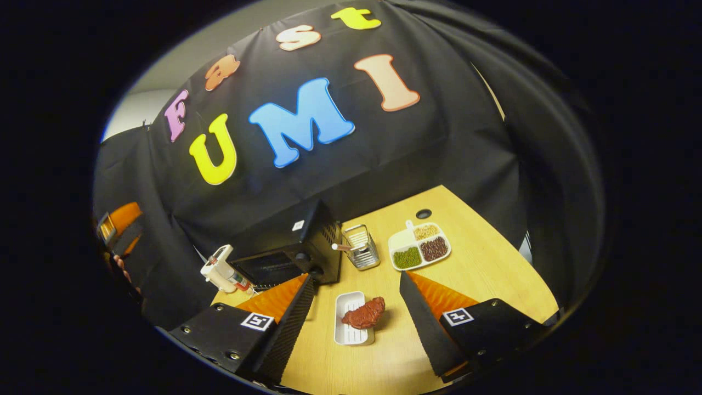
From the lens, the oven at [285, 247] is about 38.8 cm away.
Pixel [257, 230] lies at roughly 57.2 cm from the camera.
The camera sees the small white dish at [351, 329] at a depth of 27.3 cm.
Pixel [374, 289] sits 38.0 cm from the camera.
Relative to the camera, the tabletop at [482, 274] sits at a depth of 26.9 cm.
